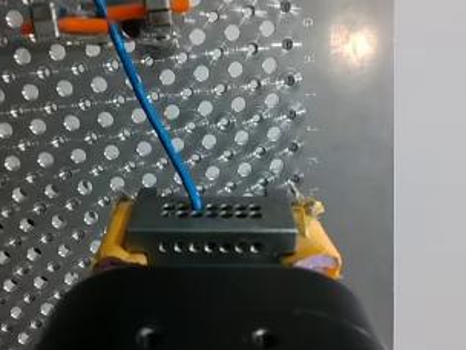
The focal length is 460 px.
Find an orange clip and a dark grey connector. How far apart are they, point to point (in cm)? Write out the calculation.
Orange clip: pixel (94, 23), depth ≈ 11.0 cm
Dark grey connector: pixel (209, 223), depth ≈ 11.9 cm
Difference in the image plane ≈ 5.6 cm
Depth difference = 11.9 − 11.0 = 0.9 cm
Distance = √(difference in the image plane² + depth difference²) = √(5.6² + 0.9²) = 5.7 cm
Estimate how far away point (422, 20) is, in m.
0.269
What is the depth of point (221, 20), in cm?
26.3
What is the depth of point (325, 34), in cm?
26.6
